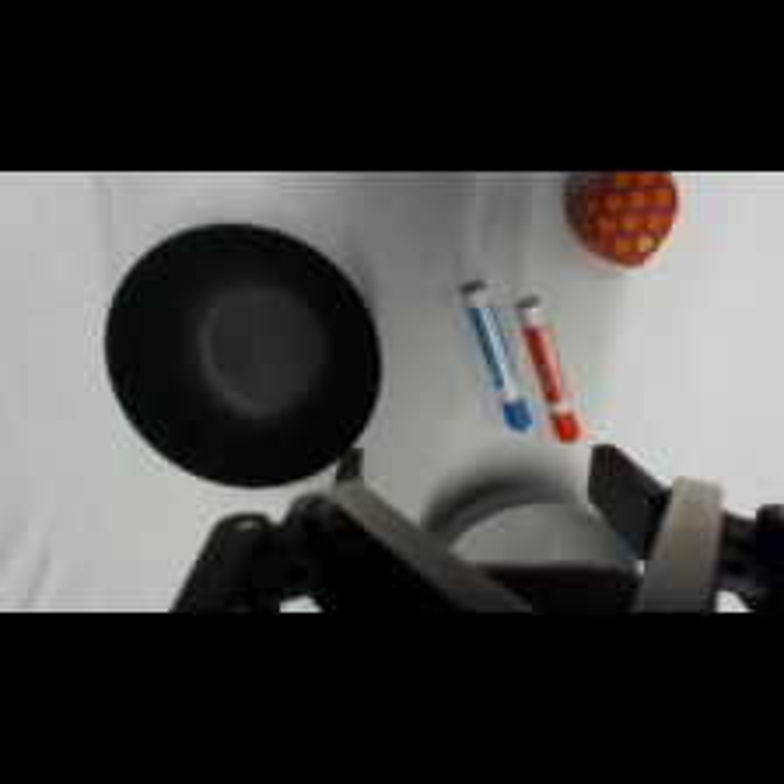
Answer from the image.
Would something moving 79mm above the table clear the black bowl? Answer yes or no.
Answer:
Yes
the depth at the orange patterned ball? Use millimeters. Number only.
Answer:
265
